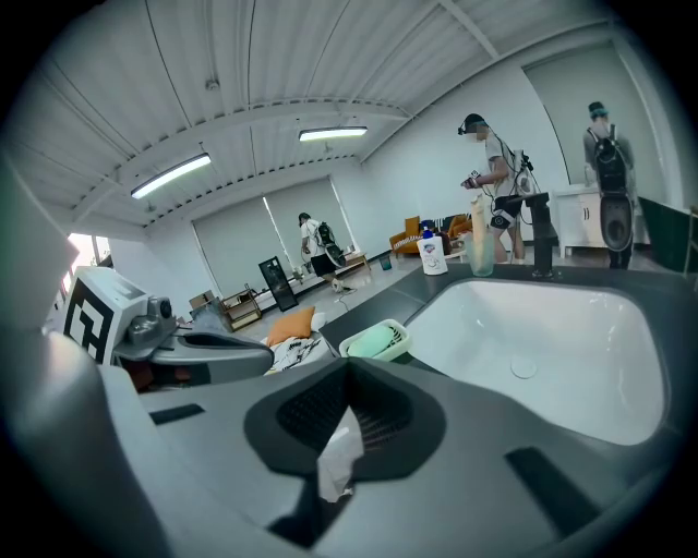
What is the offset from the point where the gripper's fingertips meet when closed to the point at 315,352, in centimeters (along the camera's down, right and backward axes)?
(49.4, -23.6, -100.2)

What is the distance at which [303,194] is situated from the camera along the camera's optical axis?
3557 mm

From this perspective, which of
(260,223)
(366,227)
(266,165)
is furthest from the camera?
(366,227)

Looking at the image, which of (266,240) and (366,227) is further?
(366,227)

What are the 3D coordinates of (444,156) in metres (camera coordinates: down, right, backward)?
(-2.079, 1.638, -2.259)

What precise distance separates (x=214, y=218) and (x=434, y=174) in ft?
14.721

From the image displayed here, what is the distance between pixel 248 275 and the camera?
3.222 meters

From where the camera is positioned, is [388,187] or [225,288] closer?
[225,288]

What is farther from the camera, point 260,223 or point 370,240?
point 370,240

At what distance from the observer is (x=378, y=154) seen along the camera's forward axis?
3360 millimetres

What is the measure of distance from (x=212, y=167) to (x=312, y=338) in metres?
3.045

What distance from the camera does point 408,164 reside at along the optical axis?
290.8cm

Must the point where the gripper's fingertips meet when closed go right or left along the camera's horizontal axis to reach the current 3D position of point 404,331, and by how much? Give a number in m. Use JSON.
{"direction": "right", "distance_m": 0.100}

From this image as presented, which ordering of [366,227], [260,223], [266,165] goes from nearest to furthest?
[266,165] → [260,223] → [366,227]

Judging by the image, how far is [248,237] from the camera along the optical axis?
3.159 metres

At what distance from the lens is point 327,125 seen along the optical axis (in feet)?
7.234

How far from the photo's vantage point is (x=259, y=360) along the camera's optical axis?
12.6 cm

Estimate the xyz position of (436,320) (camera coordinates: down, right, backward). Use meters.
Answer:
(0.098, 0.190, -0.331)

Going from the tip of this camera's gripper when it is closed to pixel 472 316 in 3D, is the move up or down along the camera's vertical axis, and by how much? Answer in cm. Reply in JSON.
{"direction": "down", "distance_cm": 4.4}

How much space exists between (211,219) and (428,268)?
4.087 m

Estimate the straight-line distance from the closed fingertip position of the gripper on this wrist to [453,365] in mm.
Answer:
312

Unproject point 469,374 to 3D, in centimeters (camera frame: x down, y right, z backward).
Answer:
(19.7, 23.9, -25.9)

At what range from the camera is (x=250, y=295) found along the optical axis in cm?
305.0

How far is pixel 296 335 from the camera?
1.346 m

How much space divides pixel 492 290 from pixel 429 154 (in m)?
3.321

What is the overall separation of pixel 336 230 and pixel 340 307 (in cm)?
227.5

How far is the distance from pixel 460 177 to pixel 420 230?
4.446 feet
